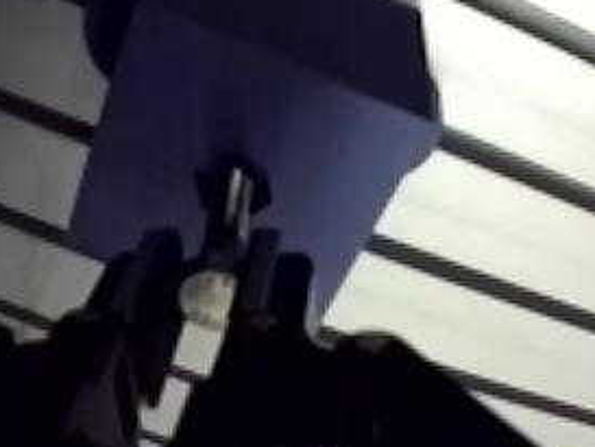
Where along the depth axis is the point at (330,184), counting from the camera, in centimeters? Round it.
20 cm.
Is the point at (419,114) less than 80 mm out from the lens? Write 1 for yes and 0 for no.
0
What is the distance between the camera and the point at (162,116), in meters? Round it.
0.20 m.
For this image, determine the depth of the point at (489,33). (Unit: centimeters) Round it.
25 cm.
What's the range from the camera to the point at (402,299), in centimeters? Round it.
32 cm.
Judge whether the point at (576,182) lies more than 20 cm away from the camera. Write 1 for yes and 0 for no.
1
